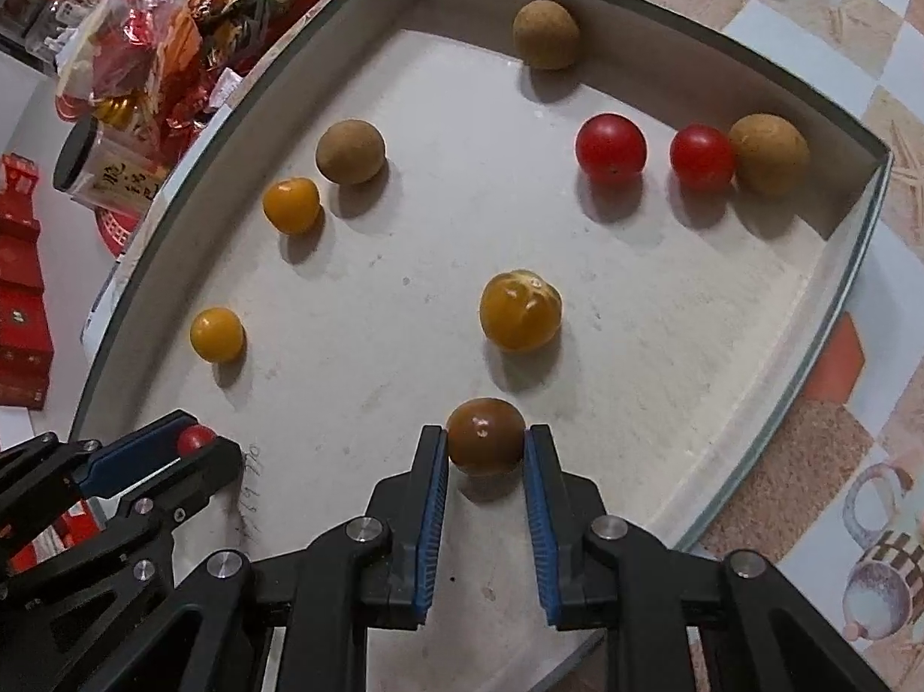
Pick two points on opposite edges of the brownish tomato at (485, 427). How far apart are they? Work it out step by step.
True size ≈ 2.1 cm
Edges: (485, 398), (485, 476)
Apparent size = 476 − 398 = 78 px
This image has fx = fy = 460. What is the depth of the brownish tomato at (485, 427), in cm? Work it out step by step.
Depth = focal length × true size / apparent size = 460 × 2.1 / 78 = 12.4 cm
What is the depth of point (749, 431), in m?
0.099
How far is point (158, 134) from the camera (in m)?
0.452
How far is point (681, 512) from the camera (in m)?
0.111
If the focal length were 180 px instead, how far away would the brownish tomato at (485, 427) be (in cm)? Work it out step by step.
Depth = focal length × true size / apparent size = 180 × 2.1 / 78 = 4.8 cm
